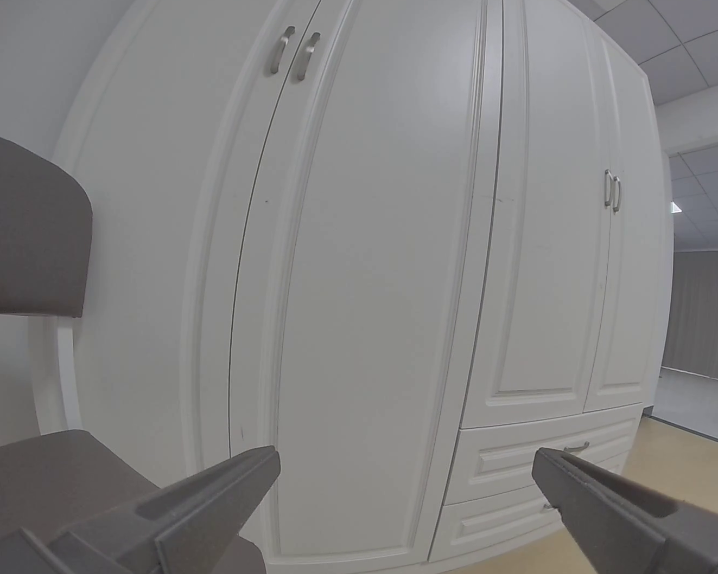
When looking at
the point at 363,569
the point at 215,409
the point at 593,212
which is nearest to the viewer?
the point at 215,409

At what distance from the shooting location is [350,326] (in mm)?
426

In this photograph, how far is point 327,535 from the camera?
41.5 cm

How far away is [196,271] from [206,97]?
0.899ft

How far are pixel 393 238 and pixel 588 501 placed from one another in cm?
41.6

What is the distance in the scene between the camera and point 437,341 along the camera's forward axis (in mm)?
454

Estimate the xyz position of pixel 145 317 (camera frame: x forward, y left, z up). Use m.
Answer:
(0.367, 0.315, -0.037)

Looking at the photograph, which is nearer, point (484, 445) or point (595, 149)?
point (484, 445)

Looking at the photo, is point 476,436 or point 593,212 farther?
point 593,212

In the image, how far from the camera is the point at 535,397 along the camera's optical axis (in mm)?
503

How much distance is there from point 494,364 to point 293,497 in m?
0.439

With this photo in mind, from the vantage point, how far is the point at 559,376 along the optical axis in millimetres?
515

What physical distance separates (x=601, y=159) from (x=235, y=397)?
97.2 cm

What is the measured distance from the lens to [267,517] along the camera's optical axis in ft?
1.298

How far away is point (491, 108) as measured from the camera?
1.563 ft

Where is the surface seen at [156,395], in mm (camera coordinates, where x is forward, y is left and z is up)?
(367, 313, -154)

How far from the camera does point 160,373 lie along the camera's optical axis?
1.213 ft

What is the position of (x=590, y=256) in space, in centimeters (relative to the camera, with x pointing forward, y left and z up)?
(53.3, -54.4, 8.6)

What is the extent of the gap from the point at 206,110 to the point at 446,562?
1043 mm

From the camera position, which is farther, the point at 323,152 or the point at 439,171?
the point at 439,171

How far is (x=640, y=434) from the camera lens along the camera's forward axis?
1.139 meters

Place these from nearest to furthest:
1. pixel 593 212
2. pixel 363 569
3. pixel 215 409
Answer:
pixel 215 409
pixel 363 569
pixel 593 212

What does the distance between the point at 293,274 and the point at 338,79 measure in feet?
1.093
